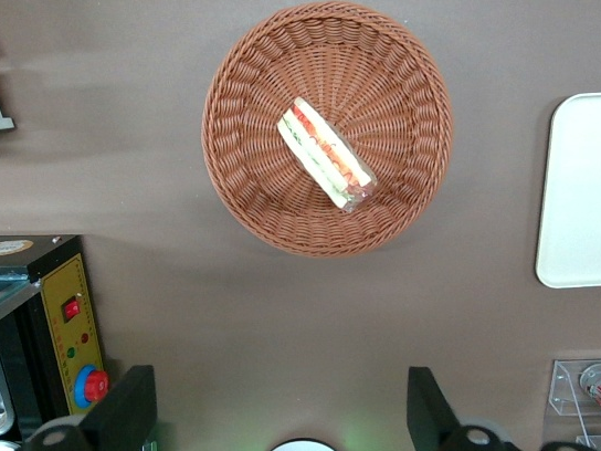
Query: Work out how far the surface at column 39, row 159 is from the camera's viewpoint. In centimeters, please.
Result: 58.3
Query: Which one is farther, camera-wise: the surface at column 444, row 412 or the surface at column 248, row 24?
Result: surface at column 248, row 24
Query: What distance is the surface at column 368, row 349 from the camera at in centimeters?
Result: 64.7
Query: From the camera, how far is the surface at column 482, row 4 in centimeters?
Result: 50.5
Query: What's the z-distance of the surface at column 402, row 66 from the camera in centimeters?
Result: 49.8
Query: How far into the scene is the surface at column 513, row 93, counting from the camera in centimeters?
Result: 53.2
